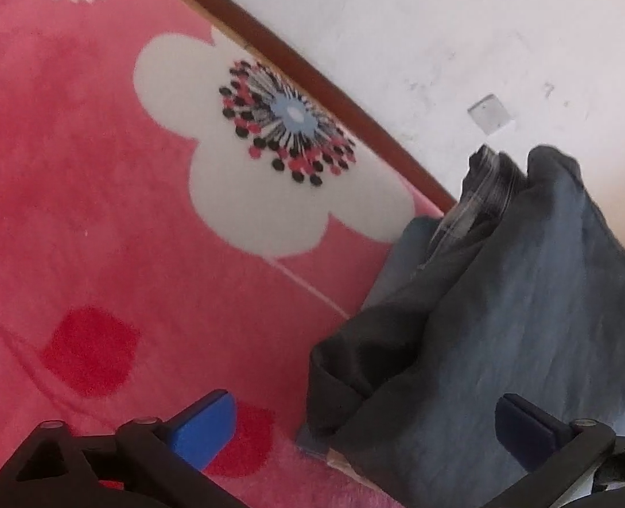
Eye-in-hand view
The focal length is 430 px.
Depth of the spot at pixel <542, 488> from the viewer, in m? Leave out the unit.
0.062
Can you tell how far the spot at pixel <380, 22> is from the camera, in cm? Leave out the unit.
88.4
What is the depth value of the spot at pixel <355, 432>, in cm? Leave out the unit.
13.7
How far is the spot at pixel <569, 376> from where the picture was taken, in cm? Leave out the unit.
18.2
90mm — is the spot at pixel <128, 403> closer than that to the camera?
Nope.
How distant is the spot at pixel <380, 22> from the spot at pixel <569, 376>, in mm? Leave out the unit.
920
